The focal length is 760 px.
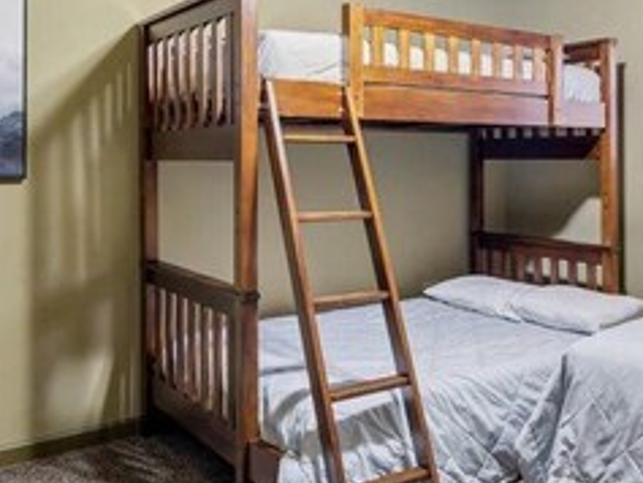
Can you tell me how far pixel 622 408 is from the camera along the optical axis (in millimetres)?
2140

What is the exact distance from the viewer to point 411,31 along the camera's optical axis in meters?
2.89

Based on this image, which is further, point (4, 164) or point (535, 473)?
point (4, 164)

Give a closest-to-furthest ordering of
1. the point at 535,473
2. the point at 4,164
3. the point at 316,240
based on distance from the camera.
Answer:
the point at 535,473 < the point at 4,164 < the point at 316,240

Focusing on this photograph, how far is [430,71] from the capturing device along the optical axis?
9.59 feet

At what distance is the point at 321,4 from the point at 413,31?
105 cm

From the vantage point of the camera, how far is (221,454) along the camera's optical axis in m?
2.83

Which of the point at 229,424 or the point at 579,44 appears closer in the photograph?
the point at 229,424

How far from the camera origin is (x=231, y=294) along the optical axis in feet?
8.71

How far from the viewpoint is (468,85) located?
119 inches

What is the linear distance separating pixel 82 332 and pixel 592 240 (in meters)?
2.54

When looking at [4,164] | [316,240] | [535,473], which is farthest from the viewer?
[316,240]

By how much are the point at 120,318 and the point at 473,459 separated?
1643 millimetres

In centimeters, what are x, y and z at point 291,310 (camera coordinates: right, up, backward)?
(-11, -32, -382)

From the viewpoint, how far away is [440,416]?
262cm

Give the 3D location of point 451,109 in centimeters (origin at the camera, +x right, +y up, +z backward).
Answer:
(53, 53, -296)

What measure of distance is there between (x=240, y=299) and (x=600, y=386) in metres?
1.16

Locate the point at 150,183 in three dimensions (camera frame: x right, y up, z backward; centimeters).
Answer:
(-69, 26, -341)

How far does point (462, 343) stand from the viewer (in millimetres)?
3067

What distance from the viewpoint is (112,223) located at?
343 centimetres

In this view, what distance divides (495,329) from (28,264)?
6.23 feet

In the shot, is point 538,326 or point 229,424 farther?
point 538,326

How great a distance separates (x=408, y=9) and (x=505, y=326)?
1864 mm
